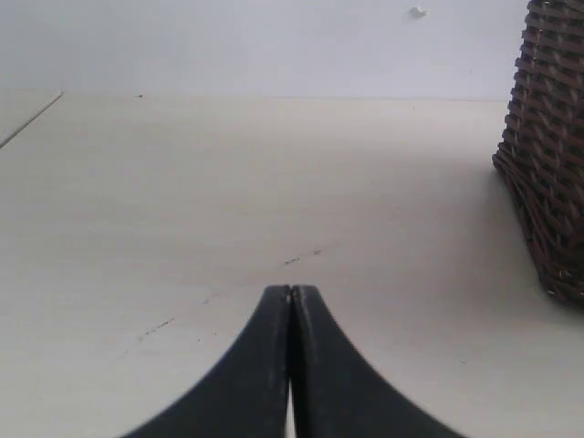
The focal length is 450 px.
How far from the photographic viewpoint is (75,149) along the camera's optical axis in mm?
553

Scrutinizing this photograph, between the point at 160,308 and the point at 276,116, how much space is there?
1.165ft

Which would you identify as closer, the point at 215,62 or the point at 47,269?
the point at 47,269

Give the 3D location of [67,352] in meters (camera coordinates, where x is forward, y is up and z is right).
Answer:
(0.313, -0.106, -0.153)

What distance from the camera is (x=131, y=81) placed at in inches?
26.42

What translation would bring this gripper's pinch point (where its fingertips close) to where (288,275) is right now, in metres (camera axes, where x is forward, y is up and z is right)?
(0.252, -0.032, -0.003)

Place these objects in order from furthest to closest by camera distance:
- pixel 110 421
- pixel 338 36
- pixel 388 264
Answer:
pixel 338 36, pixel 388 264, pixel 110 421

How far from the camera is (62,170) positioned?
512mm

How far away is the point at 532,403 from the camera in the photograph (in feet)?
0.89

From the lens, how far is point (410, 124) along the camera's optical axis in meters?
0.60

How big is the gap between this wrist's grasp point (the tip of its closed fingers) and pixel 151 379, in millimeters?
217

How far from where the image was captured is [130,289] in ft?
1.18

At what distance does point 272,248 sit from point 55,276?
7.11 inches

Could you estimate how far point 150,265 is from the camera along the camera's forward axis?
1.260 feet

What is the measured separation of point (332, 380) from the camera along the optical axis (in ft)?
0.24

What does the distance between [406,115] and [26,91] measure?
22.46 inches

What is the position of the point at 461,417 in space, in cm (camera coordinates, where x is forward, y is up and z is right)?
(27.0, -13.0, 10.2)

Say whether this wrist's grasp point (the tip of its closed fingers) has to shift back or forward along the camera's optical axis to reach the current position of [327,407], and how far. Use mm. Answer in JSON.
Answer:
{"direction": "back", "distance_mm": 54}

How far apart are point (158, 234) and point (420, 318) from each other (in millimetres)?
240

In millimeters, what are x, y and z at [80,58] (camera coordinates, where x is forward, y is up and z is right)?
(654, 202, -302)

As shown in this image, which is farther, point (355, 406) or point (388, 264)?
point (388, 264)

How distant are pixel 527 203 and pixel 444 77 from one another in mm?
308

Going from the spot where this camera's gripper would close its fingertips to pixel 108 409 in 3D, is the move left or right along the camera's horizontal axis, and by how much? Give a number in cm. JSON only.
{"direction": "left", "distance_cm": 11.4}

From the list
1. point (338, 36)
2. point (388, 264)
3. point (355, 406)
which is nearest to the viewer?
point (355, 406)

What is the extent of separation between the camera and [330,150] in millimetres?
545

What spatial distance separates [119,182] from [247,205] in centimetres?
14.9

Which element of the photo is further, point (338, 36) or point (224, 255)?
point (338, 36)
